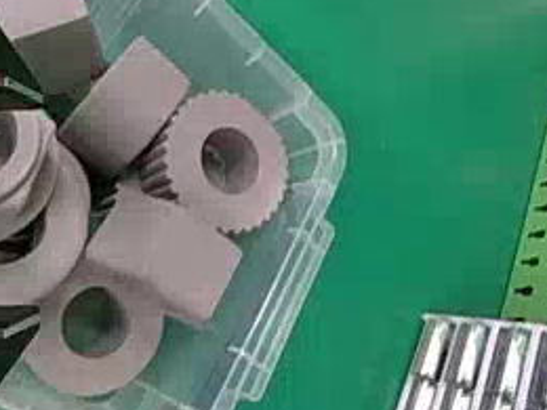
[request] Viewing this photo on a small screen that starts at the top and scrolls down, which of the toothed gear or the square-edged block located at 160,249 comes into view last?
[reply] the square-edged block
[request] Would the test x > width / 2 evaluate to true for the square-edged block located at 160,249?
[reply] no
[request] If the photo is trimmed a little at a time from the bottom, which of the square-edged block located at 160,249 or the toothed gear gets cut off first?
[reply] the square-edged block
